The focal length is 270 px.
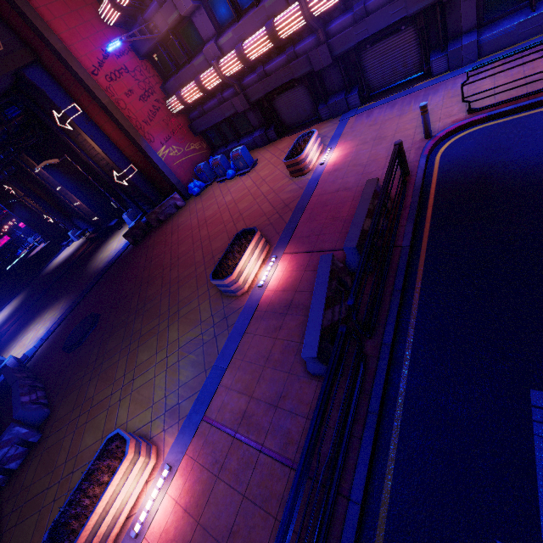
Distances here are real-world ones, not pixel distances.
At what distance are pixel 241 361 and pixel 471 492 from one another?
4.61 meters

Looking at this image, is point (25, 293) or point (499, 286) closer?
point (499, 286)

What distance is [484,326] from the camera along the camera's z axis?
4.66 m

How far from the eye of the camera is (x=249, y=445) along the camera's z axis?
5.20 meters

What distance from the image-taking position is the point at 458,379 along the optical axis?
14.3 ft

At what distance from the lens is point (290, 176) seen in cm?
1195

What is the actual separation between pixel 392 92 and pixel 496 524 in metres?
14.3

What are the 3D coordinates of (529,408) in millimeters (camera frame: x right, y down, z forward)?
(3561, 1889, 3742)

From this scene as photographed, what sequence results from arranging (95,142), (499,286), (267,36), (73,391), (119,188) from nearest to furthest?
(499,286)
(73,391)
(267,36)
(95,142)
(119,188)

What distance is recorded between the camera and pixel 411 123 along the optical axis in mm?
9695

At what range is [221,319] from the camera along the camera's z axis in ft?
26.5

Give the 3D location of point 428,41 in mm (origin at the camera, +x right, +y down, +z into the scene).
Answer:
(6144, -9008, 10656)

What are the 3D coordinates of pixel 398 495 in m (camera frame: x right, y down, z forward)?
(1.80, 3.18, 3.85)

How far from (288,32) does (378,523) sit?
1562 centimetres

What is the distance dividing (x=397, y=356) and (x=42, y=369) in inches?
585

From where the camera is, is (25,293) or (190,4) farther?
(25,293)

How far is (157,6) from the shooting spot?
43.5 ft

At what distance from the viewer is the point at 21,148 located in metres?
16.9

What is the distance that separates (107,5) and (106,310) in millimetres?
14958

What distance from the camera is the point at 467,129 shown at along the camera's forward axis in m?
8.22

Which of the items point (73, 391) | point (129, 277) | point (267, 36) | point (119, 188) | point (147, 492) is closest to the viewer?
point (147, 492)

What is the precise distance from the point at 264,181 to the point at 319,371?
10160 mm

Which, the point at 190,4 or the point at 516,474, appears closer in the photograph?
the point at 516,474
